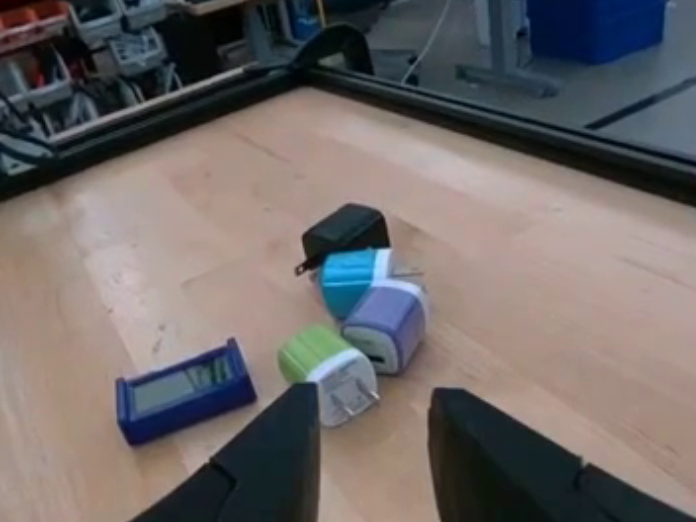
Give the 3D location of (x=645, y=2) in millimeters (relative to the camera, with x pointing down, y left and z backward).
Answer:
(-1198, -1381, -3157)

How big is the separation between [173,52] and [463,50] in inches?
73.80

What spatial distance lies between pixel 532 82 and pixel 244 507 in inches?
126.60

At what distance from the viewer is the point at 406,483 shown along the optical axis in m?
0.24

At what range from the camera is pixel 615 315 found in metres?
0.30

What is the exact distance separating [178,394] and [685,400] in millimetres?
211

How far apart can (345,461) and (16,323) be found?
264mm

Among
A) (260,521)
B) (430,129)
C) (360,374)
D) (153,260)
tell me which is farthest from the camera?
(430,129)

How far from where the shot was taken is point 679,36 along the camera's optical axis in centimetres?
329.1

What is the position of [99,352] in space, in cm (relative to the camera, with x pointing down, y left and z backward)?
(5.2, 14.1, -35.5)

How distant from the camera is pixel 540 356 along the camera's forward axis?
0.29 meters

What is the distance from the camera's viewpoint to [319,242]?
13.94 inches

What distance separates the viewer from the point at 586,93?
2.90 m

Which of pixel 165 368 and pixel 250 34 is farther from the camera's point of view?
pixel 250 34

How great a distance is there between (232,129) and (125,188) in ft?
0.45

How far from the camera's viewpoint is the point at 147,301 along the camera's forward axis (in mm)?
394

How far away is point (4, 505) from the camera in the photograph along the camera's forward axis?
266 millimetres

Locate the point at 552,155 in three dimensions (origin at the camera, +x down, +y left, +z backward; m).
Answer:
(-0.070, -0.137, -0.448)

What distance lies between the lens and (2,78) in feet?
6.84

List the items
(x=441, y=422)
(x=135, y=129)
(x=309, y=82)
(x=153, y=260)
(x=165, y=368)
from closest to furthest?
(x=441, y=422)
(x=165, y=368)
(x=153, y=260)
(x=135, y=129)
(x=309, y=82)

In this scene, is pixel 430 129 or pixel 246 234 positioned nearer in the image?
pixel 246 234

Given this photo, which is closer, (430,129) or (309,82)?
(430,129)

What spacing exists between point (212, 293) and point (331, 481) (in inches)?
6.76
